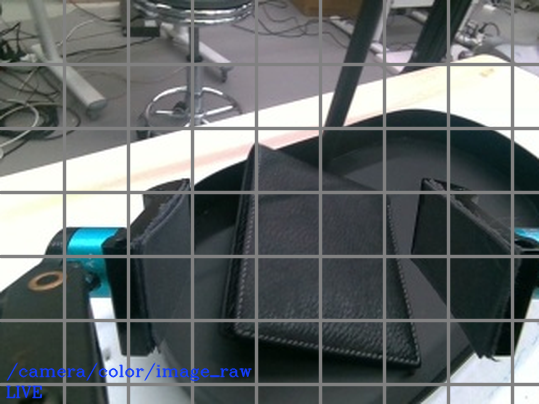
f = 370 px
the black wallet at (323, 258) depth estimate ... 0.189 m.
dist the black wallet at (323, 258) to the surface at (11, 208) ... 0.189 m.
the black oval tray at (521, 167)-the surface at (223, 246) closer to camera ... The surface at (223, 246).
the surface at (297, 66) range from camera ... 1.788 m.
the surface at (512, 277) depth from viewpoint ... 0.072 m.
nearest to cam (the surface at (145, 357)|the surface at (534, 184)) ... The surface at (145, 357).
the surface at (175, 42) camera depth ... 1.761 m.
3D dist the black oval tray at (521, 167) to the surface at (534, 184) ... 0.017 m.
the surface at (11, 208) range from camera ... 0.221 m.
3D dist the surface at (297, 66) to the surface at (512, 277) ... 1.848 m.
